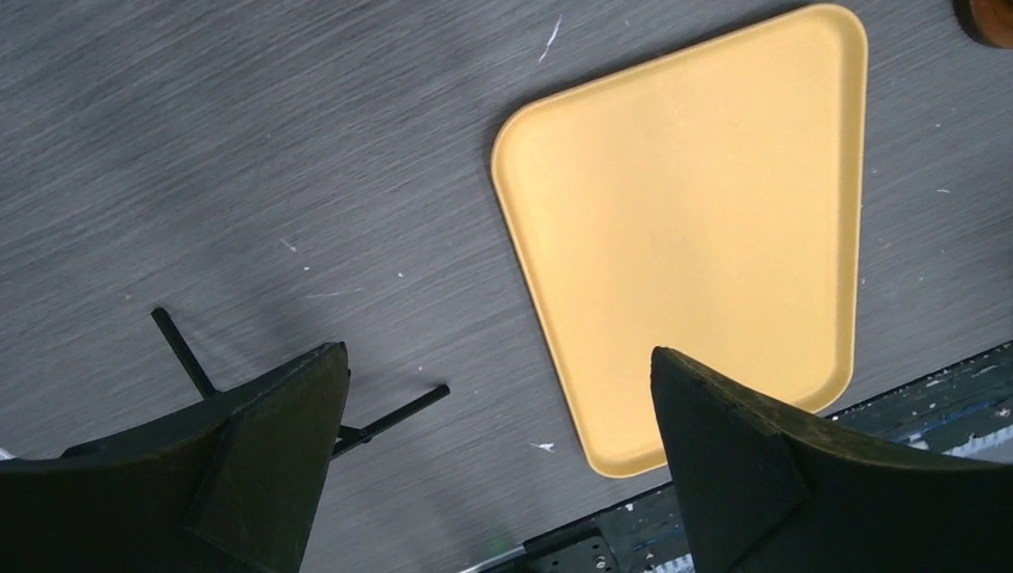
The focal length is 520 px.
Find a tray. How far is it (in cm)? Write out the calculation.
Pixel: (676, 172)
Opposite edges: (535, 305), (859, 192)
Size in the image = √((859 − 535)² + (305 − 192)²) = 343 px
Physical size ≈ 22.3 cm
Depth = focal length × physical size / size in the image = 520 × 22.3 / 343 = 33.8 cm
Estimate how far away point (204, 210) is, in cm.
28.8
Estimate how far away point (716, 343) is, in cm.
38.6
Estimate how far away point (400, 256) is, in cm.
31.8
